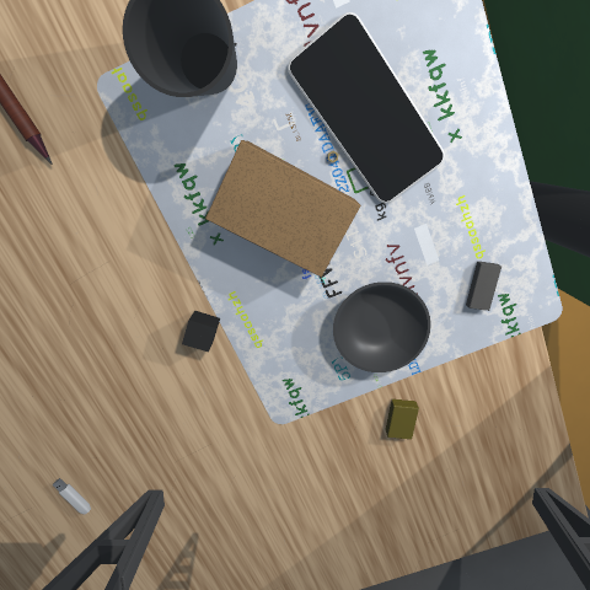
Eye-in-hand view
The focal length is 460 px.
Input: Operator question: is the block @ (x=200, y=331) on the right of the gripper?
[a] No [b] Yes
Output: [a]
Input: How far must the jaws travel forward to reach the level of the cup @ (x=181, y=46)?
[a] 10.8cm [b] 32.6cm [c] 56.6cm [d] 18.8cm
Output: [b]
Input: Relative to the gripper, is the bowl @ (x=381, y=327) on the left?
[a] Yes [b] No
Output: [b]
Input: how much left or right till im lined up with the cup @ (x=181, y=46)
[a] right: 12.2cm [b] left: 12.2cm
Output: [b]
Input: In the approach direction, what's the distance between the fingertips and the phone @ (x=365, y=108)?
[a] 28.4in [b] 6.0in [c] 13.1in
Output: [c]
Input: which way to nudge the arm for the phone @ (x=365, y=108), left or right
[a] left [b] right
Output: [b]
